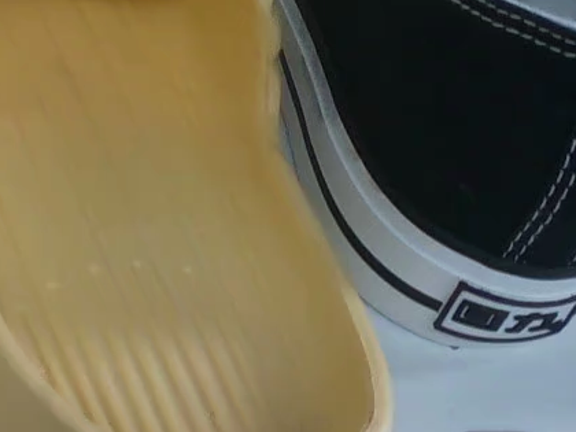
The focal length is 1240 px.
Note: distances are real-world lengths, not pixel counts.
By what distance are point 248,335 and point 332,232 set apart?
0.049m

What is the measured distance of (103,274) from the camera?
231 mm

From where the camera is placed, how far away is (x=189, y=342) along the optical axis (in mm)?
227

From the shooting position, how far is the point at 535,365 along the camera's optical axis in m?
0.274

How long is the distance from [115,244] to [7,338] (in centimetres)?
4.0

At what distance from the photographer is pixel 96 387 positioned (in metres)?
0.214

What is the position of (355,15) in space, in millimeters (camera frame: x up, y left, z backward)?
(42, -14, -265)

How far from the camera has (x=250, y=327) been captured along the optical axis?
0.233 meters

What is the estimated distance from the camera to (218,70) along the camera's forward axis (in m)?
0.268

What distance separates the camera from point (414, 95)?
250 millimetres

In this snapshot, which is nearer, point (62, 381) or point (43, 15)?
point (62, 381)

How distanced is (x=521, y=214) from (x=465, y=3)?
4.2 cm

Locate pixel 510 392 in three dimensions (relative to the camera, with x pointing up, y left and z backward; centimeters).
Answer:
(-3.7, -4.6, -26.6)

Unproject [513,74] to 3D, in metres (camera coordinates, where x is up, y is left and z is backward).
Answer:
(0.026, -0.041, -0.233)

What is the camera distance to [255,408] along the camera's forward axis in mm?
221

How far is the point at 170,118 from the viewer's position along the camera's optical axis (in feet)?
0.867

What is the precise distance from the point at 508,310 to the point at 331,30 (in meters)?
0.071

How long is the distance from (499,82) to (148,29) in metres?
0.086

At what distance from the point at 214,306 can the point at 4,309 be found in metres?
0.040
